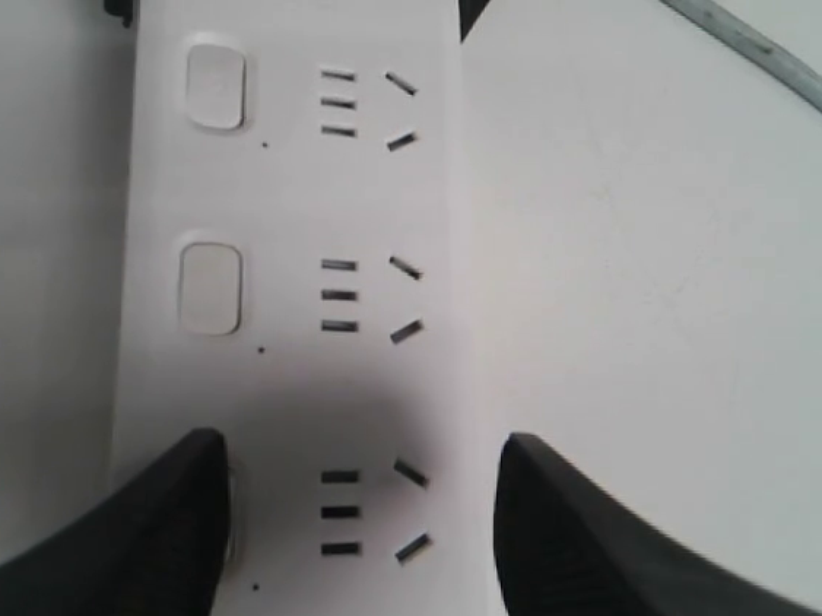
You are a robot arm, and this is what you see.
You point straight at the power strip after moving 1.4 cm left and 2.4 cm up.
